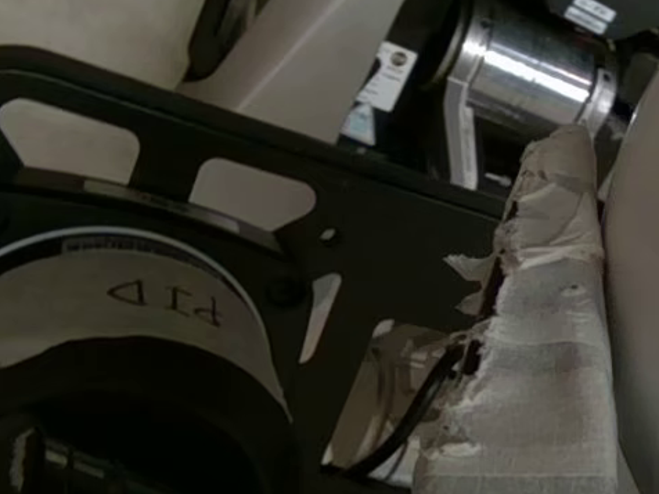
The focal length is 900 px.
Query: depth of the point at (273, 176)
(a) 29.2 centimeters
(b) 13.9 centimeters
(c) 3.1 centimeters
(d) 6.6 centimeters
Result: (a) 29.2 centimeters
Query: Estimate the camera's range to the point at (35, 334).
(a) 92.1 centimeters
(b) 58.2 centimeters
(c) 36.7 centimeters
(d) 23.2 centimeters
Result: (d) 23.2 centimeters
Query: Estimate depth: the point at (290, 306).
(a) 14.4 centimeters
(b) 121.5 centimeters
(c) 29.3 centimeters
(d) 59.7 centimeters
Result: (c) 29.3 centimeters
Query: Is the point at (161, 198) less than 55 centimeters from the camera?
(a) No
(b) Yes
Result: (b) Yes
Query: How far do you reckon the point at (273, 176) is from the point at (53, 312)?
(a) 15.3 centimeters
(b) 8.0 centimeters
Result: (b) 8.0 centimeters
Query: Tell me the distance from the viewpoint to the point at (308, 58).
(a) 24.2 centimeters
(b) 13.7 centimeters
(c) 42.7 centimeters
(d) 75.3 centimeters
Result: (d) 75.3 centimeters
